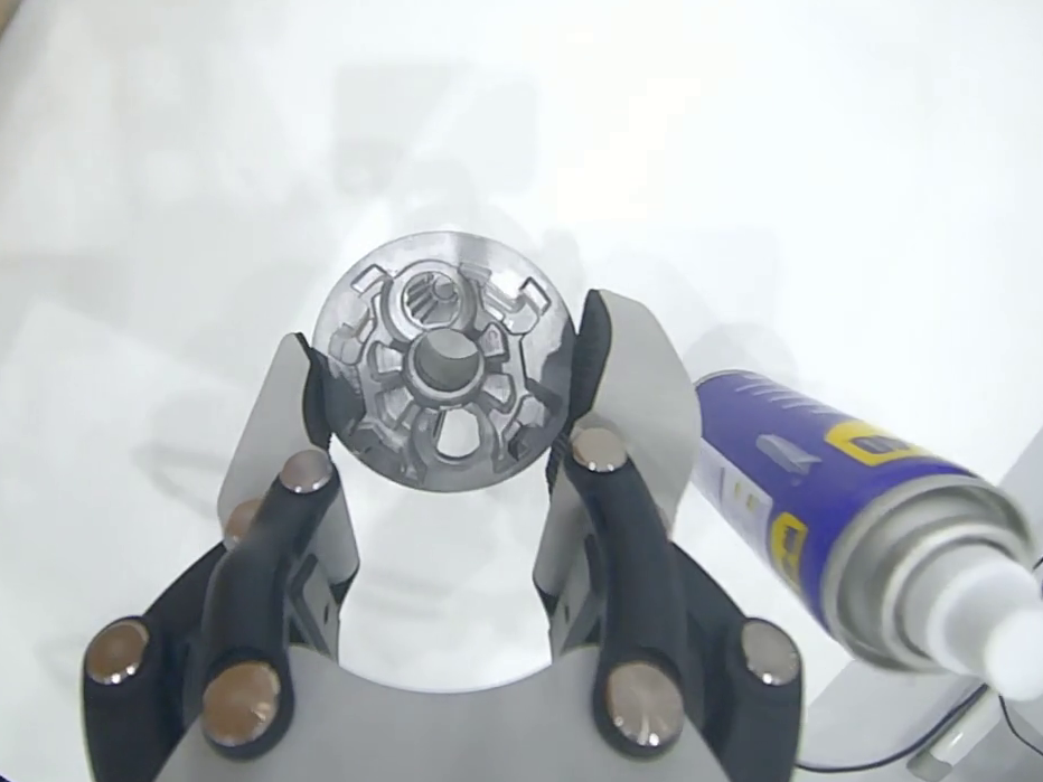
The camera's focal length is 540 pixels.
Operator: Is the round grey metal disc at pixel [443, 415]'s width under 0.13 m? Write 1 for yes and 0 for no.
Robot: 1
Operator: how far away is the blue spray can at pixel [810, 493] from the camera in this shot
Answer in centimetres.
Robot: 11.7
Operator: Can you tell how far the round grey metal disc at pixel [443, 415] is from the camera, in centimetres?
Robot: 11.3
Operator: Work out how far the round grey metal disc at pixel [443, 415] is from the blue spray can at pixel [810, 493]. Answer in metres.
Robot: 0.083
